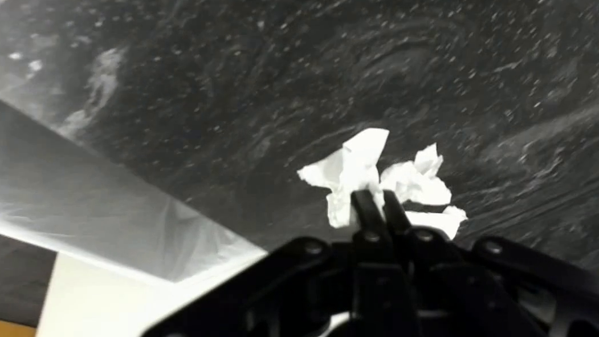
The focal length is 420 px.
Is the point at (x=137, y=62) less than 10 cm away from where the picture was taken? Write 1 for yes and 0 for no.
0

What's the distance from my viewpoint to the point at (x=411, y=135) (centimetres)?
It's roughly 25.4 cm from the lens.

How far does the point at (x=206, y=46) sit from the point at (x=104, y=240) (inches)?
Around 15.7 in, point to point.

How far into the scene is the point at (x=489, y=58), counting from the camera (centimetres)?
About 21.5 cm.

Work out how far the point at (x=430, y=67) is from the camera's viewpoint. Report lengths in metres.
0.214 m.

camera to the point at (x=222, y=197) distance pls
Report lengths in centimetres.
Maybe 27.7 cm.

